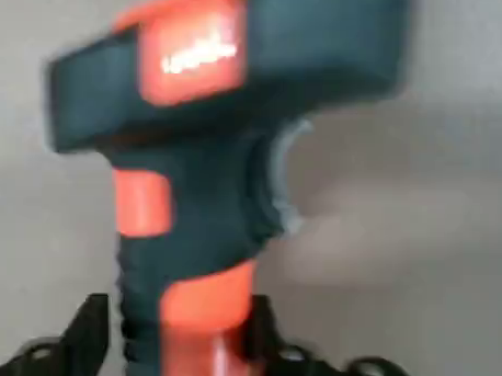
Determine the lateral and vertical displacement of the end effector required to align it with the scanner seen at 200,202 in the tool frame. right: 0.8cm, up: 4.6cm
